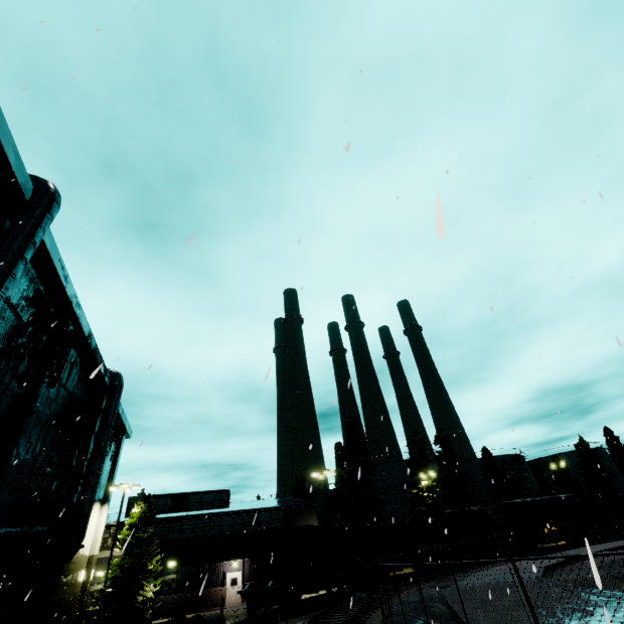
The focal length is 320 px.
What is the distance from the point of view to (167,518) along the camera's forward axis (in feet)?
108

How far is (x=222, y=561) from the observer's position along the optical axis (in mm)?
31858

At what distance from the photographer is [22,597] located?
17236mm

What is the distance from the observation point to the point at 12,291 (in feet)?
46.3

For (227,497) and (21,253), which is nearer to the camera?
(21,253)

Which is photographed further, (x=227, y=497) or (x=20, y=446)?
(x=227, y=497)

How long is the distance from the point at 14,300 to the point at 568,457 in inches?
3448

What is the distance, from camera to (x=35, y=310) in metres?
15.9

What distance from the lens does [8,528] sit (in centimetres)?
1540

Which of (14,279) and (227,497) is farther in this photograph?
(227,497)

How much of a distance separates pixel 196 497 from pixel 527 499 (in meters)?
38.2

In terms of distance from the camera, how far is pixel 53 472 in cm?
1958

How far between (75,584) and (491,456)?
189ft

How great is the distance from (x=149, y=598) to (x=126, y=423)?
1550 cm

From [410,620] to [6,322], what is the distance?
21.6m

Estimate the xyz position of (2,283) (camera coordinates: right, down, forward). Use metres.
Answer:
(-9.93, -0.92, 10.38)

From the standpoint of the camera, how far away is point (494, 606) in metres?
13.1

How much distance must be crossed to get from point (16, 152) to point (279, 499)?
46672 millimetres

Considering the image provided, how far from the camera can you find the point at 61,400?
2010cm

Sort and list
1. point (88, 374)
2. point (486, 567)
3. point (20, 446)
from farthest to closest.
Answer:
point (486, 567) > point (88, 374) > point (20, 446)

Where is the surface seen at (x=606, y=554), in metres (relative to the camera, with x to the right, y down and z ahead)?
(3.57, 2.93, 3.90)

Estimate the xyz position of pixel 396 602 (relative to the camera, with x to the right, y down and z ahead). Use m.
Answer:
(4.77, 16.42, 18.28)

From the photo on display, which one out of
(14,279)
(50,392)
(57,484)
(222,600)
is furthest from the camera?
(222,600)
